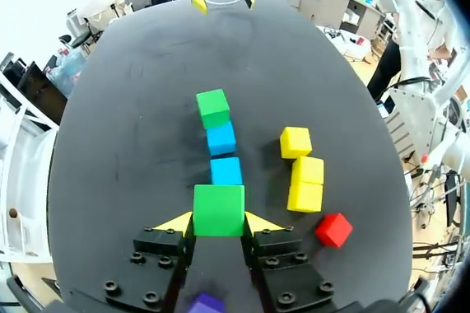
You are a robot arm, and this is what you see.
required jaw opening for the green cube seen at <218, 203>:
3.2 centimetres
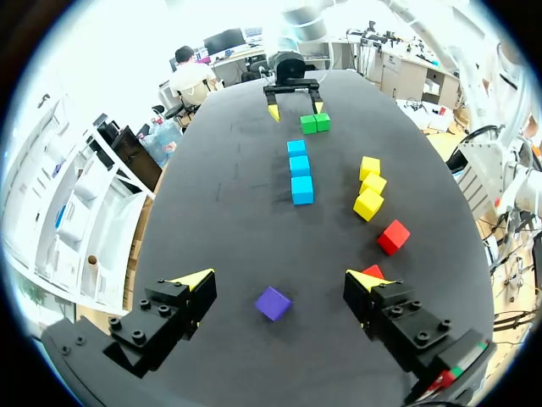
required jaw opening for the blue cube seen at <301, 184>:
3.0 centimetres
